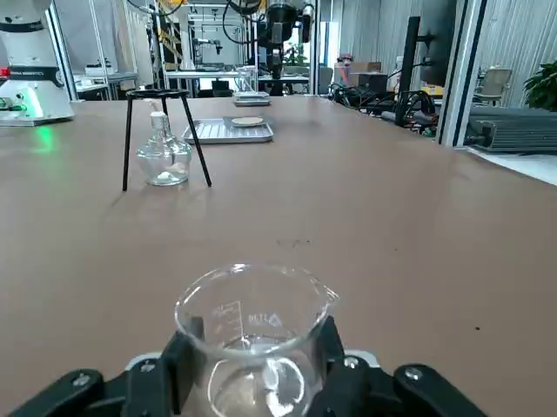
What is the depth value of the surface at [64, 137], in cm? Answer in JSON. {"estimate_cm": 78.3}
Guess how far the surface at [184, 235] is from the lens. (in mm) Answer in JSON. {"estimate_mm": 339}
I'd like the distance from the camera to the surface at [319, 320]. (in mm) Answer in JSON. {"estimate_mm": 136}
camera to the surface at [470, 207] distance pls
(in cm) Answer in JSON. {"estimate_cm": 40.6}
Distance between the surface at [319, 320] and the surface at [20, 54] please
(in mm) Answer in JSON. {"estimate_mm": 1115}
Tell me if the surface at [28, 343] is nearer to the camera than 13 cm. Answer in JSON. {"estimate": false}
